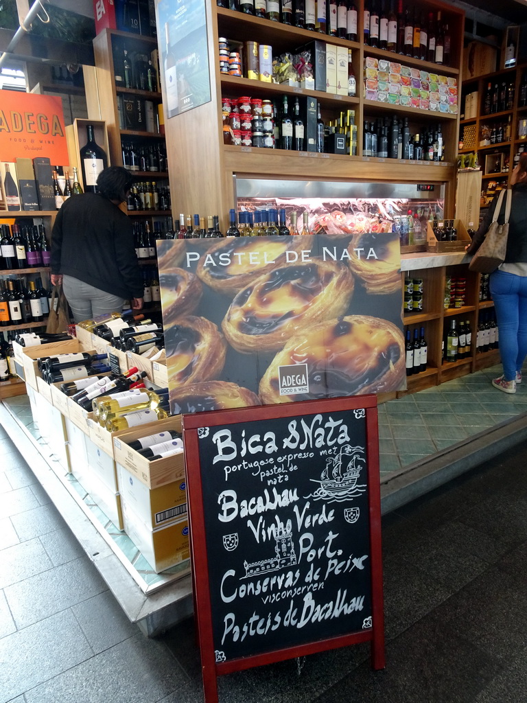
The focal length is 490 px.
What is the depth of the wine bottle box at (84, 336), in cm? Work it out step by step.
Edge pixels: (83, 325), (86, 352)
Actual size ≈ 18.5 cm
Apparent size = √((86 − 83)² + (352 − 325)²) = 27 px
Depth = focal length × actual size / apparent size = 490 × 18.5 / 27 = 335.7 cm
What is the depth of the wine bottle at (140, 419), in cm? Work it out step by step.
Edge pixels: (105, 427), (164, 410)
Actual size ≈ 27.5 cm
Apparent size = √((164 − 105)² + (427 − 410)²) = 61 px
Depth = focal length × actual size / apparent size = 490 × 27.5 / 61 = 220.9 cm
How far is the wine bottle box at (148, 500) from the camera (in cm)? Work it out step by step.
Edge pixels: (120, 495), (186, 495)
Actual size ≈ 25.7 cm
Apparent size = 186 − 120 = 66 px
Depth = focal length × actual size / apparent size = 490 × 25.7 / 66 = 190.8 cm
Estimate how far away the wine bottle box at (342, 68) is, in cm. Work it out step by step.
Edge pixels: (342, 47), (342, 95)
Actual size ≈ 37.2 cm
Apparent size = 95 − 47 = 48 px
Depth = focal length × actual size / apparent size = 490 × 37.2 / 48 = 379.8 cm
